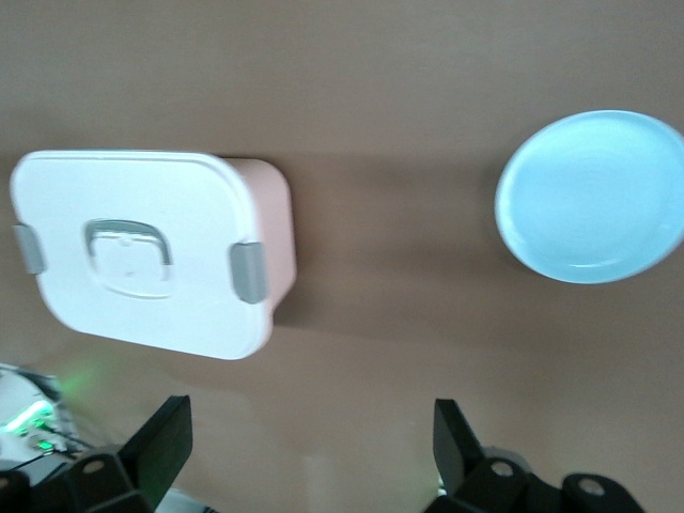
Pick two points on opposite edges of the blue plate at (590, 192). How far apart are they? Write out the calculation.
Real span ~ 18.3 cm
Edges: (589, 112), (589, 282)
Span in pixels = 282 - 112 = 170 px
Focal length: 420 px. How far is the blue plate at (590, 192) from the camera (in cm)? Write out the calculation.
Depth = focal length * real span / span in pixels = 420 * 18.3 / 170 = 45.2 cm
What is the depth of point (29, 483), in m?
0.11
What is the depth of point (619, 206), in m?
0.43
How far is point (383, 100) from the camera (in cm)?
47.3
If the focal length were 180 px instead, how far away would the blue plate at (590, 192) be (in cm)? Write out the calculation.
Depth = focal length * real span / span in pixels = 180 * 18.3 / 170 = 19.4 cm
